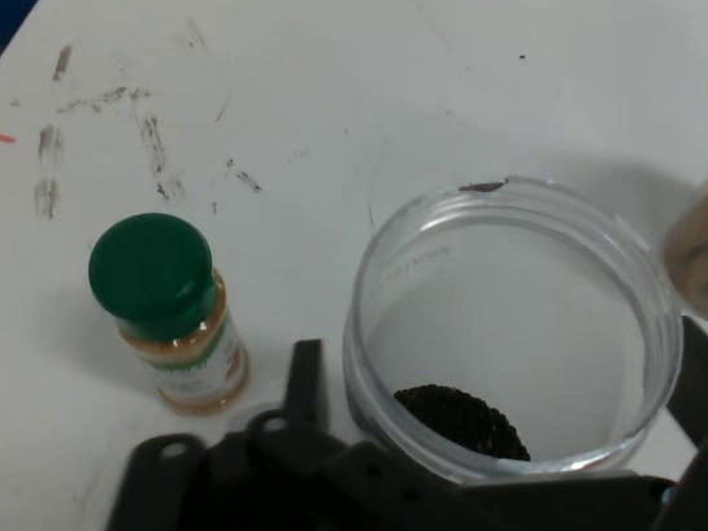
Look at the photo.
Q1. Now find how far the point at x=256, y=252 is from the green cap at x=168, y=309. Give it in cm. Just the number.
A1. 12.1

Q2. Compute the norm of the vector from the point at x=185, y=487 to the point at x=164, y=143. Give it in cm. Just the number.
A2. 28.7

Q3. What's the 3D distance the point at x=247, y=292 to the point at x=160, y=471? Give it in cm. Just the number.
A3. 22.2

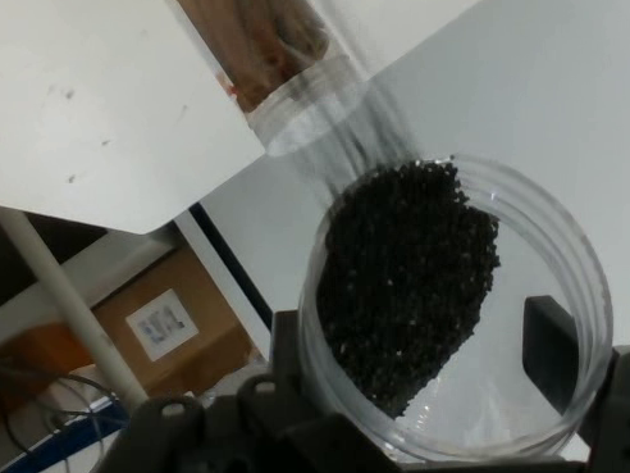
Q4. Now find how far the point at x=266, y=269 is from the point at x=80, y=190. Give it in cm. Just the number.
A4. 61.3

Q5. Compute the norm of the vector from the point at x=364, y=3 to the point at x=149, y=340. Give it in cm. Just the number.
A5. 91.0

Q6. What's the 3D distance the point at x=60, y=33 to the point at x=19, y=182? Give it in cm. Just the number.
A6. 16.5

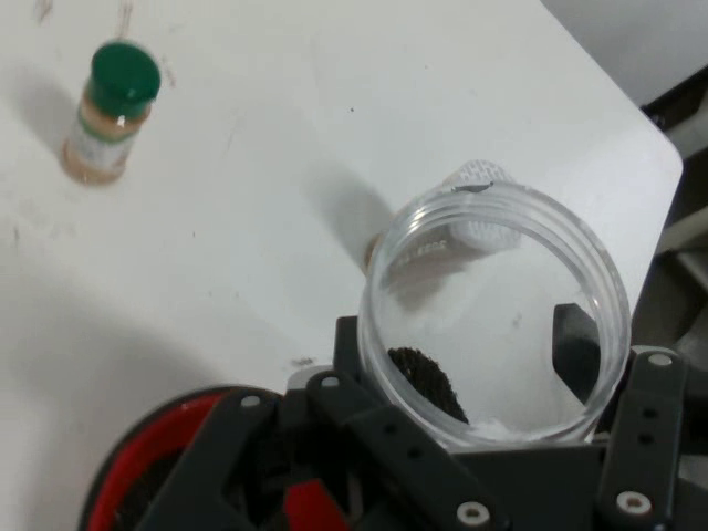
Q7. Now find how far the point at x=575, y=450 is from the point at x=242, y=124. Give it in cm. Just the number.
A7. 43.7

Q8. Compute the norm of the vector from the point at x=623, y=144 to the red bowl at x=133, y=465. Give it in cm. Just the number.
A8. 65.5

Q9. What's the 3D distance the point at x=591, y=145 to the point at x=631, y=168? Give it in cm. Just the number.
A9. 6.2

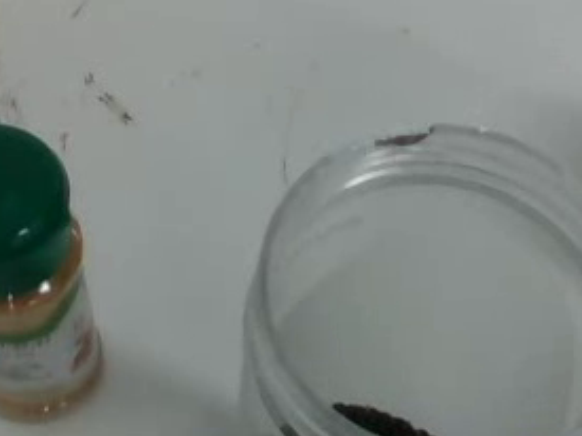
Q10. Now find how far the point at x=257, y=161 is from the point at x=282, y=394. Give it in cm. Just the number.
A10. 23.1

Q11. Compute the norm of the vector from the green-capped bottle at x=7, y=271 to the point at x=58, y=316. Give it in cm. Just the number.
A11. 3.3

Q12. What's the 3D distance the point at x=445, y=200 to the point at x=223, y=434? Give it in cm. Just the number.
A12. 17.6

